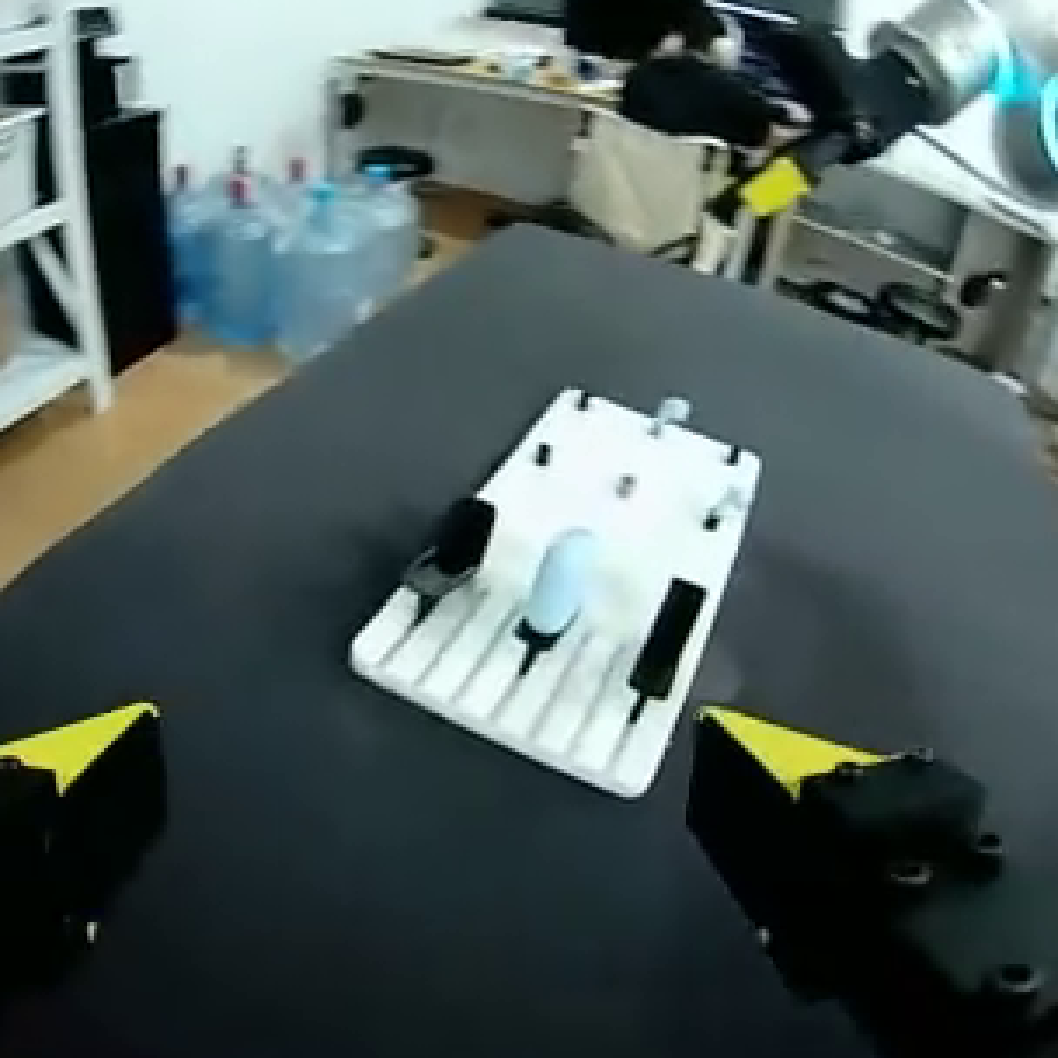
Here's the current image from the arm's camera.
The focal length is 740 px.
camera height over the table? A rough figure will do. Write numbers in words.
Twelve inches

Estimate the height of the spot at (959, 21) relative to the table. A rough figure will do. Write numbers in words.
Fourteen inches

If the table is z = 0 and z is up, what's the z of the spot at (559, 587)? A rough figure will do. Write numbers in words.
Two inches

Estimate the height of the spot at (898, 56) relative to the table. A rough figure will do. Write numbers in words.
Twelve inches

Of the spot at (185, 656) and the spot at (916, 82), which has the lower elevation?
The spot at (185, 656)

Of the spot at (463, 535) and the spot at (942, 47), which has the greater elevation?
The spot at (942, 47)

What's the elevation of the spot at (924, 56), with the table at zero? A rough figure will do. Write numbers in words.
Twelve inches

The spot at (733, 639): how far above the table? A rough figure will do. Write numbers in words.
Zero inches

